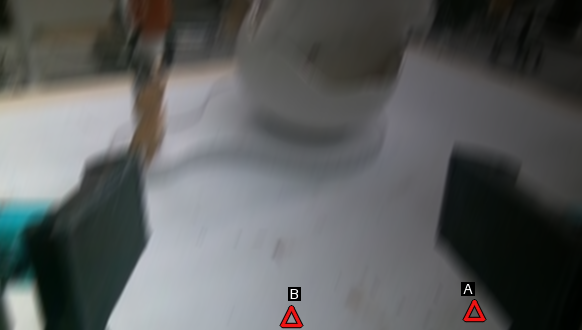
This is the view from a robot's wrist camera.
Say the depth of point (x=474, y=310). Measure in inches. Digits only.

8.9

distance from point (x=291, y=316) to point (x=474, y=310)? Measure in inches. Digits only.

4.1

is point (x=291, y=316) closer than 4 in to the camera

no

